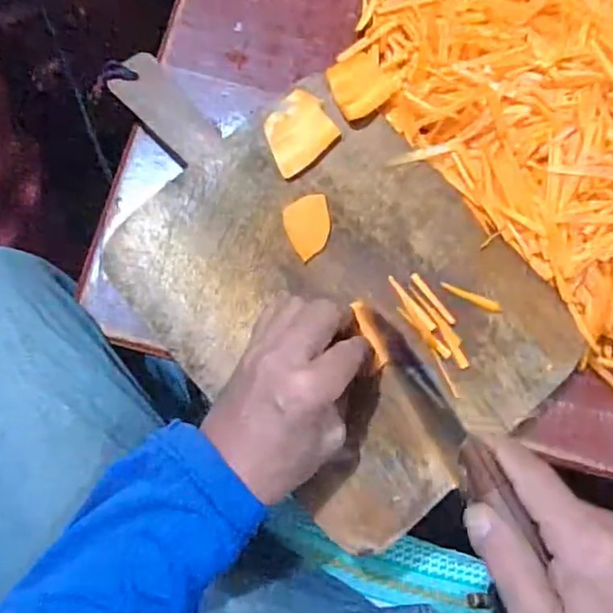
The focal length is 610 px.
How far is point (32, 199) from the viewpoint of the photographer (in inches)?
21.71

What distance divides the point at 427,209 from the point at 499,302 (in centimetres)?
8.6

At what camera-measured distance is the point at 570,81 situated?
416 mm

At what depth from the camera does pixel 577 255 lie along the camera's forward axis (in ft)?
1.414

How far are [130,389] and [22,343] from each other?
0.083 meters

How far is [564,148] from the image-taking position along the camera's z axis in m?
0.420

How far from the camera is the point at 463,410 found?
1.381ft

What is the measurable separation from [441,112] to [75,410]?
329mm

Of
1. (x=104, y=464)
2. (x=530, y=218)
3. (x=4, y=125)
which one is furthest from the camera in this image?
(x=4, y=125)

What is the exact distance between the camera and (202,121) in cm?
46.0

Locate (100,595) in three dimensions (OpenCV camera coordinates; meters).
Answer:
(-0.114, 0.160, 0.335)

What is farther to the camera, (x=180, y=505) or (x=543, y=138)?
(x=543, y=138)

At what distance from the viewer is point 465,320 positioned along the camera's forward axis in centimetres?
43.2

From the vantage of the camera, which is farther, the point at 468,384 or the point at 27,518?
the point at 468,384

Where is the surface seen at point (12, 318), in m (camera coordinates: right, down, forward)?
(-0.187, 0.007, 0.385)

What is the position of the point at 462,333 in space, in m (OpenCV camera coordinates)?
(0.111, 0.019, 0.430)

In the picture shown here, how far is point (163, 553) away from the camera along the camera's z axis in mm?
340

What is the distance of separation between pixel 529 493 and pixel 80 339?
0.297 metres

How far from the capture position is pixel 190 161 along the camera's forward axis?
1.473 feet

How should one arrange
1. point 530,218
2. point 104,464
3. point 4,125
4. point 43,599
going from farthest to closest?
point 4,125
point 530,218
point 104,464
point 43,599

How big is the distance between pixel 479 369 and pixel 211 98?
289mm

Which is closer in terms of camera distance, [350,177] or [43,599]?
[43,599]

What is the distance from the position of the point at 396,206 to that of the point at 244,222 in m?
0.112
